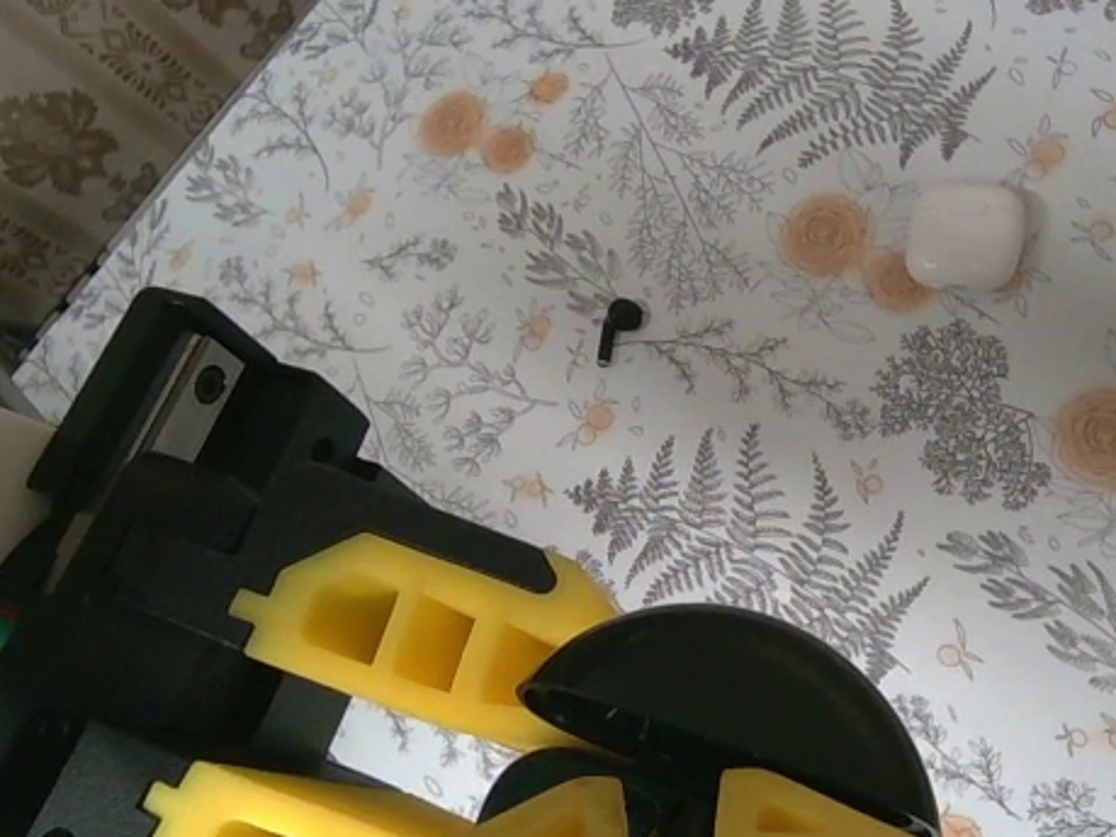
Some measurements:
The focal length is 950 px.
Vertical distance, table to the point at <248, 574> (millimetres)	287
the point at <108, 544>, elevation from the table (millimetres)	294
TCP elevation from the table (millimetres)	289
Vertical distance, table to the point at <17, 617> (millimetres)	297
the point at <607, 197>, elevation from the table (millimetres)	0
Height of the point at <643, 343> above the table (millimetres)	0
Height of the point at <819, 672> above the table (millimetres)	282
